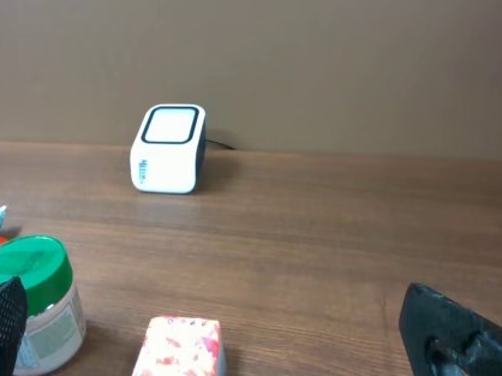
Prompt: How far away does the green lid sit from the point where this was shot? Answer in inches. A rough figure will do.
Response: 11

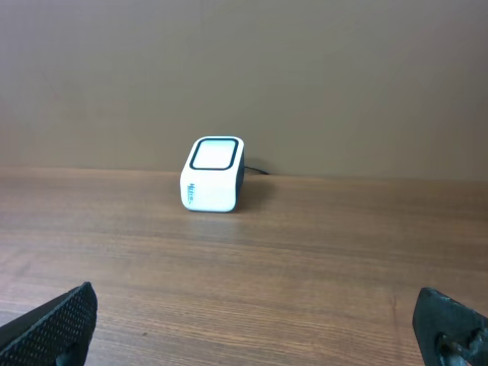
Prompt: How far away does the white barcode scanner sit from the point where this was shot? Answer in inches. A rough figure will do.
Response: 21

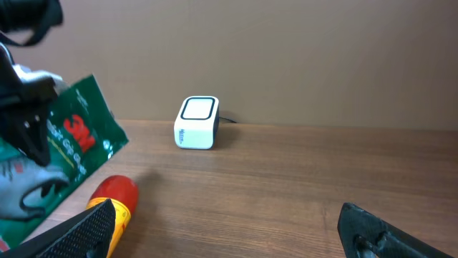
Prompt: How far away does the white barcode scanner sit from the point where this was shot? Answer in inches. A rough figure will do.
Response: 21

